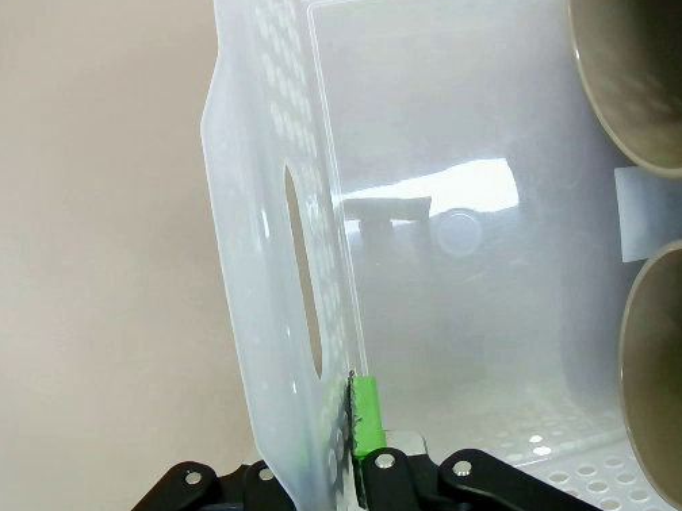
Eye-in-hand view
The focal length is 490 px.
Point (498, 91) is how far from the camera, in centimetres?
19 cm.
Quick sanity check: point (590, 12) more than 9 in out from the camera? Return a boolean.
False
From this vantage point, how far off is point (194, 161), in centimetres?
22 cm.
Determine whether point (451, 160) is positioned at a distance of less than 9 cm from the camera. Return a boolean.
False
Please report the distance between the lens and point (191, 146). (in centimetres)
22 cm.
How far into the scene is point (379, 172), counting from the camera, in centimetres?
20 cm.
